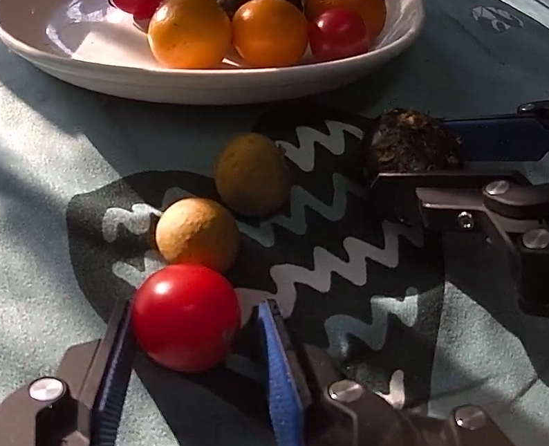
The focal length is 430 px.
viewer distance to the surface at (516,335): 137 mm.
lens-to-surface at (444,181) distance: 126 mm.
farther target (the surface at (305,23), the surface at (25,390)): The surface at (305,23).
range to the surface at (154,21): 168 mm.
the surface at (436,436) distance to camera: 71 mm.
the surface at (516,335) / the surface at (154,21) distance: 196 mm.
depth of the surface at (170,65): 175 mm.
